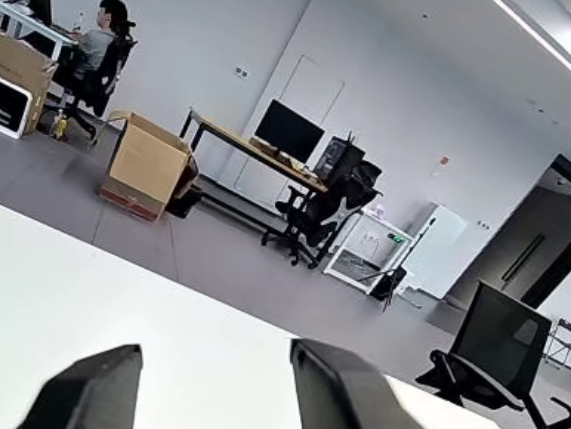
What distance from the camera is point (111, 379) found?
7.3 centimetres

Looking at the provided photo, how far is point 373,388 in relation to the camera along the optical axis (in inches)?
2.79

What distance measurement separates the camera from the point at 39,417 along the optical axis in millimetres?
60

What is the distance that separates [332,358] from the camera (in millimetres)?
80

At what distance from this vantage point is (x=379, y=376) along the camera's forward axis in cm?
7.4

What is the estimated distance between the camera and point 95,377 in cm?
7.0

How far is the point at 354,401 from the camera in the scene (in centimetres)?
6.7
